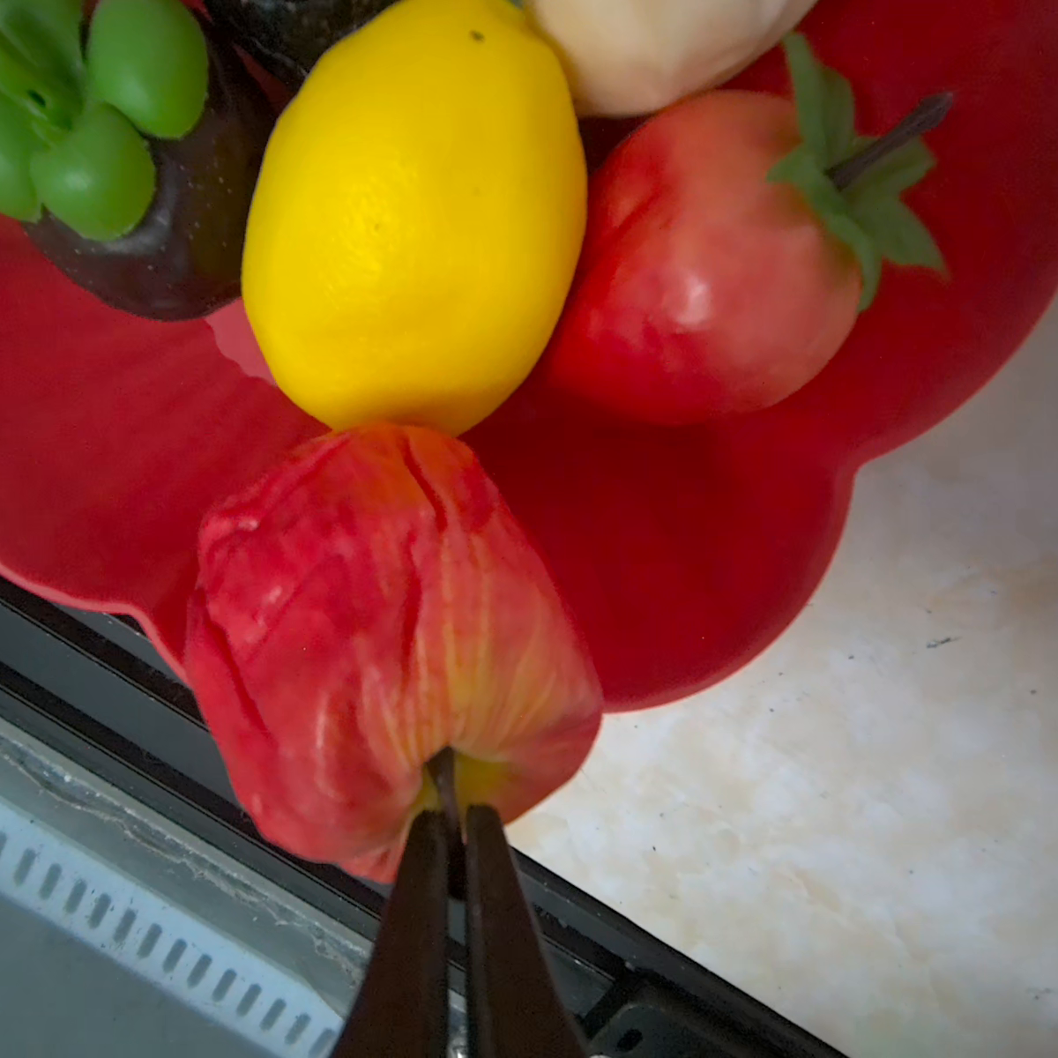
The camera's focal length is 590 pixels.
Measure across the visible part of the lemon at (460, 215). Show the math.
Real span ≈ 6.2 cm
Edges: (252, 205), (583, 222)
Span in pixels = √((583 − 252)² + (222 − 205)²) = 331 px
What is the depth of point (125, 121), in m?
0.11
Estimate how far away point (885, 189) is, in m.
0.10
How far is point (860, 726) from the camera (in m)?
0.18
